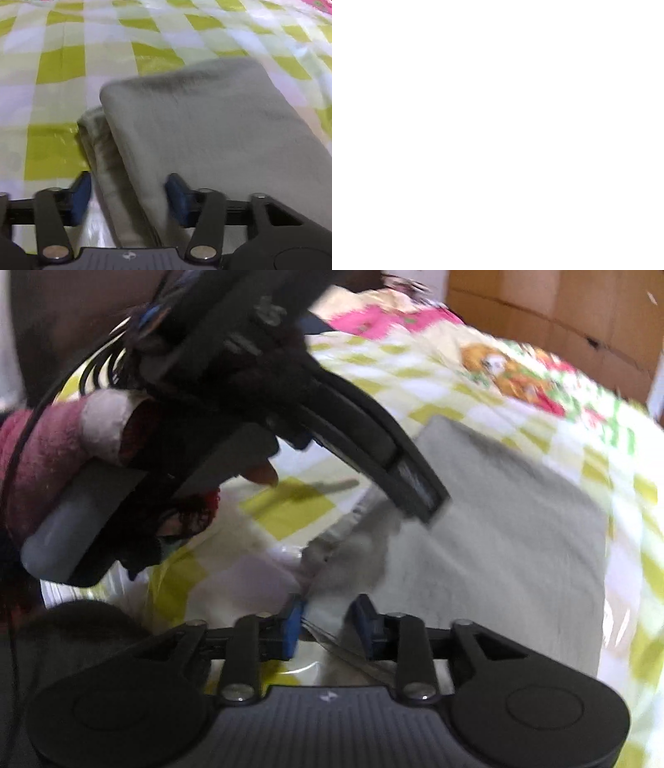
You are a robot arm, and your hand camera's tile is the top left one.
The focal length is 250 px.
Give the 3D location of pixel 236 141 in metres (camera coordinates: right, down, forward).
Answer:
(0.056, 0.005, 0.192)

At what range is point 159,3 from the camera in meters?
0.416

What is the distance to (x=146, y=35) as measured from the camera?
0.314 m

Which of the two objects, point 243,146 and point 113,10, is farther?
point 113,10

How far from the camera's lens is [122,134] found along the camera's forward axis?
0.515ft

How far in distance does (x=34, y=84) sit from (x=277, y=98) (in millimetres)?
243

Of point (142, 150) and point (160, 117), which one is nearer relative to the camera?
point (142, 150)

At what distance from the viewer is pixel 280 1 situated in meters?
0.546

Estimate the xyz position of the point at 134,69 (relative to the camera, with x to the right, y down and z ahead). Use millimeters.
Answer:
(-32, -68, 256)

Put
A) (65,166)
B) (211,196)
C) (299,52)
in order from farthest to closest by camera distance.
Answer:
(299,52)
(65,166)
(211,196)

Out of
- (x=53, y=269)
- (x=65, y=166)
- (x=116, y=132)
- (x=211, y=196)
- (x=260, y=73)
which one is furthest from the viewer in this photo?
(x=260, y=73)

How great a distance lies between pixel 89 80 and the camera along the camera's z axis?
0.237 metres

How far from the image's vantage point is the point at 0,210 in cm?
7.2

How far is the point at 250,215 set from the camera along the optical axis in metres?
0.091

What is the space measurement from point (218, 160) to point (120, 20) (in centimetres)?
27.9

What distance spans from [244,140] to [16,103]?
8.17 inches

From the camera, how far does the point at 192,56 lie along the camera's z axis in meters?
0.294

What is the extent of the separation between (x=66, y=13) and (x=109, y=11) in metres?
0.081

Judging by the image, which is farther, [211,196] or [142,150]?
[142,150]

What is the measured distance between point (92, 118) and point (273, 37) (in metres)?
0.352

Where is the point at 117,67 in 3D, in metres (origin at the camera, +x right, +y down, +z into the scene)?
(-0.050, -0.071, 0.254)

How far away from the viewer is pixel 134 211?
0.152 metres

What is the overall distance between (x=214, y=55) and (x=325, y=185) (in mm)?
206
